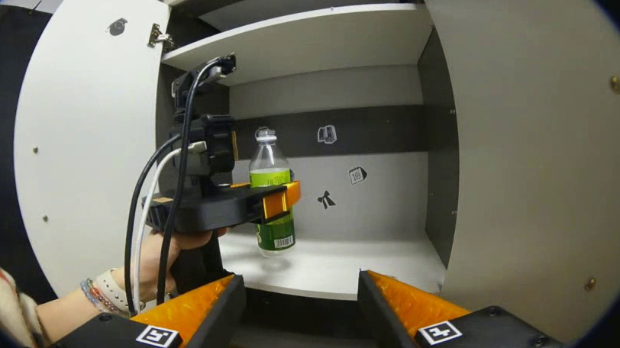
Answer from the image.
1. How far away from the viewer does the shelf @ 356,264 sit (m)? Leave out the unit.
0.389
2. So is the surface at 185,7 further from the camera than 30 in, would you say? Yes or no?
No
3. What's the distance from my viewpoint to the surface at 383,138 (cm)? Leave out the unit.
49.8
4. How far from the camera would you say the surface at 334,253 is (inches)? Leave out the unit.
17.2
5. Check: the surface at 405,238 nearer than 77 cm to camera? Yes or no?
Yes
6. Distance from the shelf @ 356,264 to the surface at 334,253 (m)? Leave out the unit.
0.060
